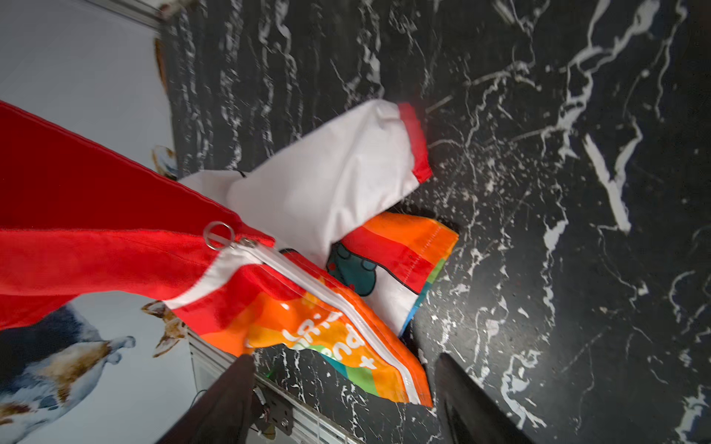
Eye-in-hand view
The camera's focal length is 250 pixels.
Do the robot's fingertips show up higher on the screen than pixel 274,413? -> yep
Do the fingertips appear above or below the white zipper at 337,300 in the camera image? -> below
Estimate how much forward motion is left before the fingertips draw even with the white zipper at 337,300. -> 109 mm
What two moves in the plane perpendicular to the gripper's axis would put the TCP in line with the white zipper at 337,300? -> left by 8 mm; down by 68 mm
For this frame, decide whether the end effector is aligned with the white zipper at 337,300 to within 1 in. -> nope
